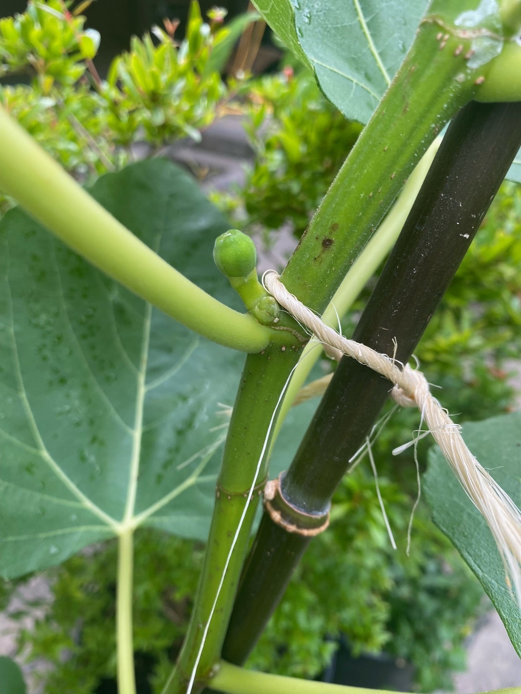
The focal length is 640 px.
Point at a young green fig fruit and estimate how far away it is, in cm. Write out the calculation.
Position in the image: (235, 254)
Opposite edges: (225, 232), (245, 277)
Apparent size = sqrt((245 - 225)^2 + (277 - 232)^2) = 49 px
Real size ≈ 1.3 cm
Depth = focal length * real size / apparent size = 640 * 1.3 / 49 = 17.0 cm
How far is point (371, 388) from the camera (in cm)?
22.3
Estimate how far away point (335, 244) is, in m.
0.182
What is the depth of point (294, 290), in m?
0.189
